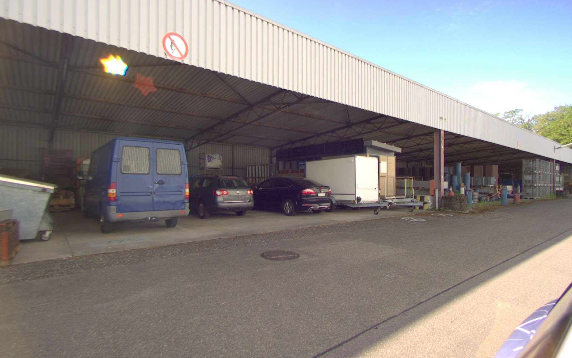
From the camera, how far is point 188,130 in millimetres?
19460

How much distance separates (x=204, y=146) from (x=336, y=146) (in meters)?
10.7

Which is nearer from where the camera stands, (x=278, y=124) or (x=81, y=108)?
(x=81, y=108)

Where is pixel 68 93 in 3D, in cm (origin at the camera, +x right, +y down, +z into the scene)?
(-901, -341, 1245)

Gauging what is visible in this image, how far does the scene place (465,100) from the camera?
55.4 feet

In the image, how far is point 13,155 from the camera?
1560cm

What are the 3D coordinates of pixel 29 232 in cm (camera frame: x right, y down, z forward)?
(-530, 107, 622)

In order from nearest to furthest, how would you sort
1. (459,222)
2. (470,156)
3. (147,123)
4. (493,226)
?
(493,226) → (459,222) → (147,123) → (470,156)

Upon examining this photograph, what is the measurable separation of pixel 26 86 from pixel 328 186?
12255 millimetres

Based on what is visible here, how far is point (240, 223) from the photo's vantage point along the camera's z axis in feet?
31.3

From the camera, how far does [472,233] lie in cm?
855

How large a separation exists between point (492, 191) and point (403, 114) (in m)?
14.7

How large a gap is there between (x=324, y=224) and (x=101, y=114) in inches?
511

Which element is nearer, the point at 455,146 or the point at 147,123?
the point at 147,123

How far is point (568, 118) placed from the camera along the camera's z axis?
187 ft

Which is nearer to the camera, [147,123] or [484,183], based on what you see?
[147,123]

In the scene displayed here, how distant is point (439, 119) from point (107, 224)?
14402 mm

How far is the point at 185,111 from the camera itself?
1560cm

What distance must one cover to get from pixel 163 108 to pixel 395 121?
1405 centimetres

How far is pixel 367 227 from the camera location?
9.22 m

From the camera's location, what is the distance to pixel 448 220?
11.1 meters

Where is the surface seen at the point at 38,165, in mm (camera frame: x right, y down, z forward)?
(-13374, -692, 16250)

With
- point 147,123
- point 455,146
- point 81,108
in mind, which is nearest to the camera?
point 81,108
